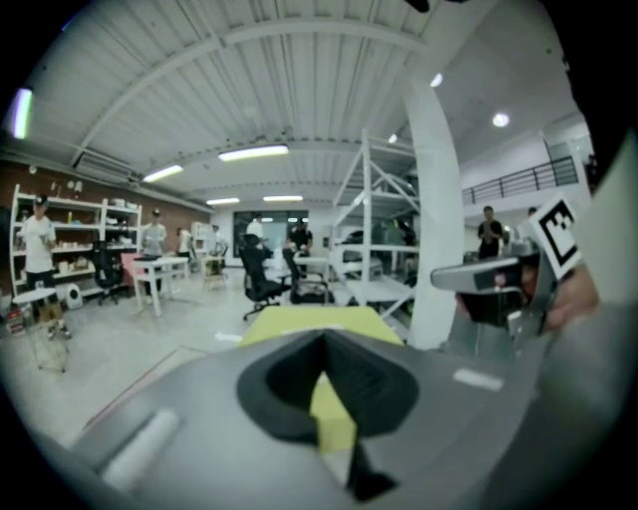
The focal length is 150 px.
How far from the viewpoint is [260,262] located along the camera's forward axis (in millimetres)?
1608

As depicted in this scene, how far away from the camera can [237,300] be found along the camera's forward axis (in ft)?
8.290

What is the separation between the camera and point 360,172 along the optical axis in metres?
1.529

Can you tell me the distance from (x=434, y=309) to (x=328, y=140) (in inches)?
112.58

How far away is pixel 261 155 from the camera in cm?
267.9

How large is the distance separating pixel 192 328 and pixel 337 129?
3.512 meters

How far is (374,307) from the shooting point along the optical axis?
169.5 cm

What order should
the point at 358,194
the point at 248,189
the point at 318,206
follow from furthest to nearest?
the point at 318,206 → the point at 248,189 → the point at 358,194

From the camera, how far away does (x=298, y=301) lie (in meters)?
1.562

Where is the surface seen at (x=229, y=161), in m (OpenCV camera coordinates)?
(-2.065, -2.124, 2.758)

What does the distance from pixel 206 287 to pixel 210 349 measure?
2518 mm

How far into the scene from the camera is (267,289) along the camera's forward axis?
169.8 centimetres

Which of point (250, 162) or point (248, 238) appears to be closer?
point (248, 238)

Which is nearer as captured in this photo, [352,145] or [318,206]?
[352,145]

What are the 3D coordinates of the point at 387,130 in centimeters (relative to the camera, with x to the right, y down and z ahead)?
(105.6, -198.0, 185.1)

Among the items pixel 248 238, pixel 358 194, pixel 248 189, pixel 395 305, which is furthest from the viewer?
pixel 248 189

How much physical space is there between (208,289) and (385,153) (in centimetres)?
403.1

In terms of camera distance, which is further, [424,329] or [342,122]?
[342,122]

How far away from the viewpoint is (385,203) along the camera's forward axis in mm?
1305

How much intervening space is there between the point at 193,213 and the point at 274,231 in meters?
3.128

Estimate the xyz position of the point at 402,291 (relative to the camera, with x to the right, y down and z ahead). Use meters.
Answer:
(0.759, 0.339, 1.272)

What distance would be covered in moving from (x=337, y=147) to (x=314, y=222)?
9.970ft

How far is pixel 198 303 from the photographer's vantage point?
84.83 inches
